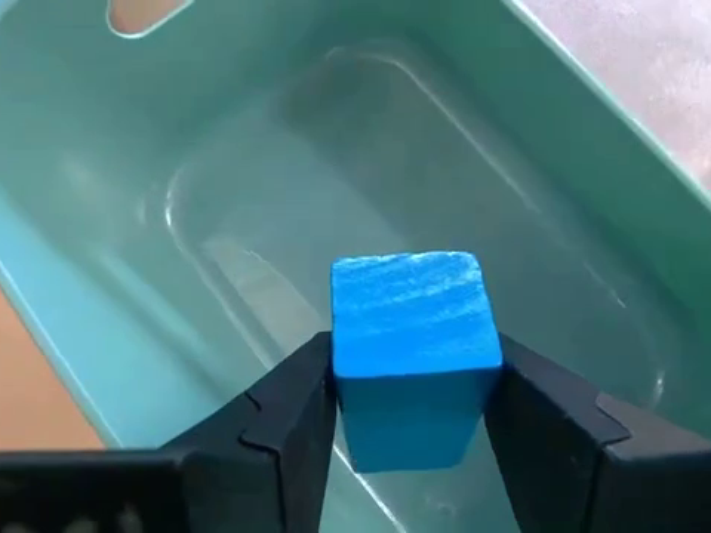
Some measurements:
Give me the depth of the blue cube located at (415, 348). Measure in centimeters.
=> 8.5 centimetres
Please determine how far apart the spot at (643, 230) and the blue cube located at (415, 348) are. Measure in centimeters.
=> 10.7 centimetres
What's farther from the viewpoint: the spot at (643, 230) or the spot at (408, 382)?
=> the spot at (643, 230)
